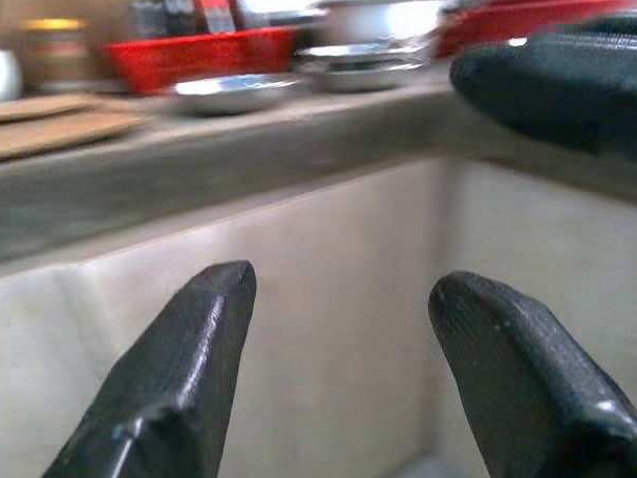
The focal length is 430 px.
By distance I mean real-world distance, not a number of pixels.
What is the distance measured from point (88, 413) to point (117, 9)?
88.1cm

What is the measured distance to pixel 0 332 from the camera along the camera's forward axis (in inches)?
15.94

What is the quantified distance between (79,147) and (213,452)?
0.423 meters

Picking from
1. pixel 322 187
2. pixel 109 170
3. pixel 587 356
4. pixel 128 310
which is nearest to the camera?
pixel 587 356

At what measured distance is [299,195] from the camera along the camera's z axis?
1.764ft

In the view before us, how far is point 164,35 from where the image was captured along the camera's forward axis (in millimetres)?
784

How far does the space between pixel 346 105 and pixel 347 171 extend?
0.084 m

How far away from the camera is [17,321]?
40.9 centimetres

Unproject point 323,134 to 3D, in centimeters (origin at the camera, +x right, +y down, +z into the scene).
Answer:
(0.6, -12.8, 52.5)

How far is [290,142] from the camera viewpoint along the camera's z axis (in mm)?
501

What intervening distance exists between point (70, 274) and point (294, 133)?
0.281m

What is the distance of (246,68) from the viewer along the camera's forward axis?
83.0cm

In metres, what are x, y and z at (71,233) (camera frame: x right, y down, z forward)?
(-0.237, -0.005, 0.405)

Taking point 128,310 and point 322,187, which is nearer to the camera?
point 128,310

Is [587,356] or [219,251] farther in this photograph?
[219,251]

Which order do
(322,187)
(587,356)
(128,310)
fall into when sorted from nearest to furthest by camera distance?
(587,356) → (128,310) → (322,187)

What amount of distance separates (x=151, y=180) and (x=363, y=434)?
66.7 centimetres

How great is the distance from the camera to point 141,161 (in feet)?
1.360

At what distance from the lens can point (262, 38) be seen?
2.651 feet

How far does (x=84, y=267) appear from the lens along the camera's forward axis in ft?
1.385

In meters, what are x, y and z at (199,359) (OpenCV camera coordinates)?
(-0.017, 0.018, 0.062)

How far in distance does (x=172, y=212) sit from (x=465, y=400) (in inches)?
16.34
